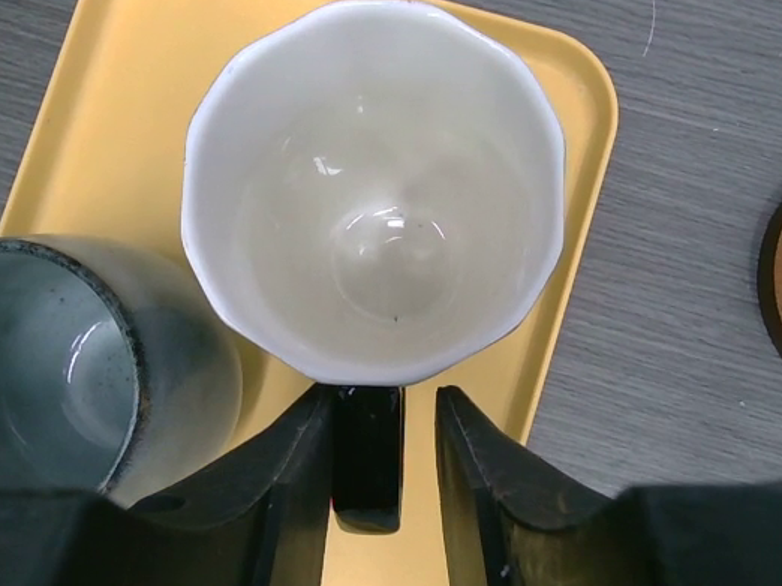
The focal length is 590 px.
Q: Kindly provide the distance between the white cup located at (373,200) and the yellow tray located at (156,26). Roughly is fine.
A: Roughly 17 cm in a straight line.
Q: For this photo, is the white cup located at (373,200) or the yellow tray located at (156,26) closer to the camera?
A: The white cup.
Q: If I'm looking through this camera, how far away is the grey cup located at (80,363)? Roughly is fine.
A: Depth: 23 cm.
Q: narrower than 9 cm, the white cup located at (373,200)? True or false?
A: true
